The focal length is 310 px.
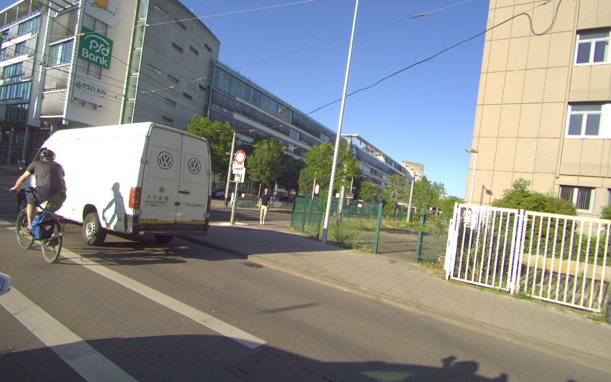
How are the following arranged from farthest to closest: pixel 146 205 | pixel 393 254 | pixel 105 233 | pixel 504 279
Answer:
1. pixel 393 254
2. pixel 504 279
3. pixel 105 233
4. pixel 146 205

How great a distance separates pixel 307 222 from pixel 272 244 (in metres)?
4.55

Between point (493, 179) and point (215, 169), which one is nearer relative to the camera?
point (215, 169)

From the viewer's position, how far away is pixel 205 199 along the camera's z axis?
6.94 meters

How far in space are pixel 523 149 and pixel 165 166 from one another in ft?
77.7

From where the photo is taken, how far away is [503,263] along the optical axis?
28.9ft

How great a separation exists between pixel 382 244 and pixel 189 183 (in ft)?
30.9

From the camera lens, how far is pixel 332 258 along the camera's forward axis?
887 cm

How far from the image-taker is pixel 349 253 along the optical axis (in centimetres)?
1025

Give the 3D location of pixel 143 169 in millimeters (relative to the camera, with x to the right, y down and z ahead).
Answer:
(-3024, -528, 5814)

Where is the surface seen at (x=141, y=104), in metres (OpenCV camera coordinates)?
(-20.96, -11.59, 39.79)

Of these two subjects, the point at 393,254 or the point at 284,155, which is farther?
the point at 284,155

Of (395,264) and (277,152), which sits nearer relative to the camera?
(395,264)

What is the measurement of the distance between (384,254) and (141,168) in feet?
26.6

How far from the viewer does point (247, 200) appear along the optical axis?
37.0m

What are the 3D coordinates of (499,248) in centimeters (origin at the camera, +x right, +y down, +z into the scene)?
(466, 114, 761)

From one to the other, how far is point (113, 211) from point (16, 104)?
59.3m

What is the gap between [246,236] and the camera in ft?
36.1

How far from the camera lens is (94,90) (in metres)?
39.2

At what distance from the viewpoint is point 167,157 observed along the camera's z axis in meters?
6.06

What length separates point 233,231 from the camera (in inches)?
482

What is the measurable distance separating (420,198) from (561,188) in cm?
2230

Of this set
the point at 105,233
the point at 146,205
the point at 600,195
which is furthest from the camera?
the point at 600,195
